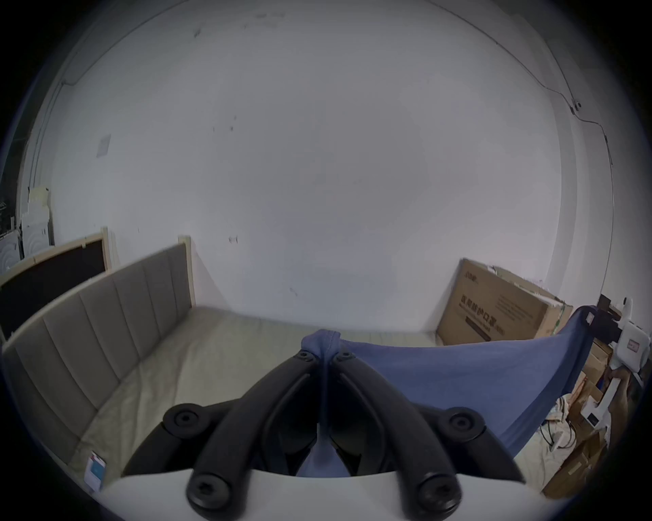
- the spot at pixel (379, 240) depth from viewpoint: 91 centimetres
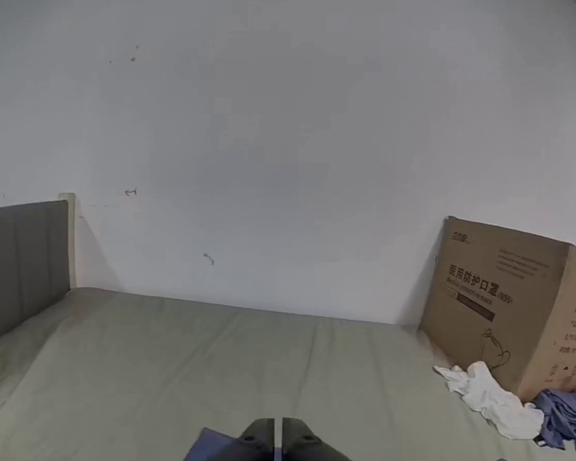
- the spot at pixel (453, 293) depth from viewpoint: 99 centimetres
